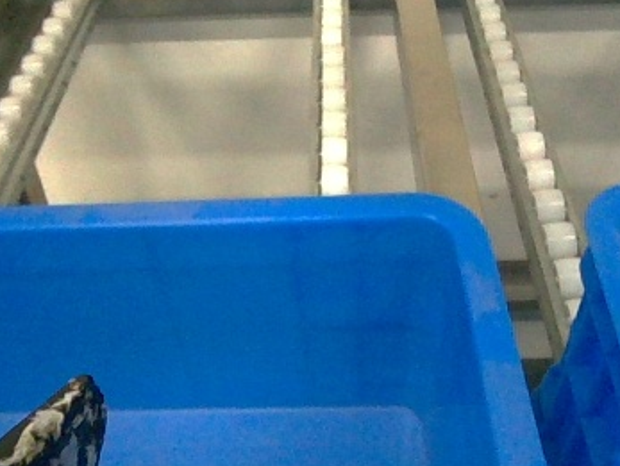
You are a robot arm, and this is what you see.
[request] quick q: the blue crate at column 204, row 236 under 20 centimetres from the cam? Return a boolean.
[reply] false
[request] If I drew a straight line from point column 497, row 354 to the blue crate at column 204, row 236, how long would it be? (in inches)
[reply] around 5 inches
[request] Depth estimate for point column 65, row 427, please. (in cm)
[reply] around 9 centimetres
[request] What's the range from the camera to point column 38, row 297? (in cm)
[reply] around 35 centimetres
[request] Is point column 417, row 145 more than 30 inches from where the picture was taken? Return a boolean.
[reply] false
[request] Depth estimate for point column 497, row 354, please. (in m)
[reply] around 0.26 metres
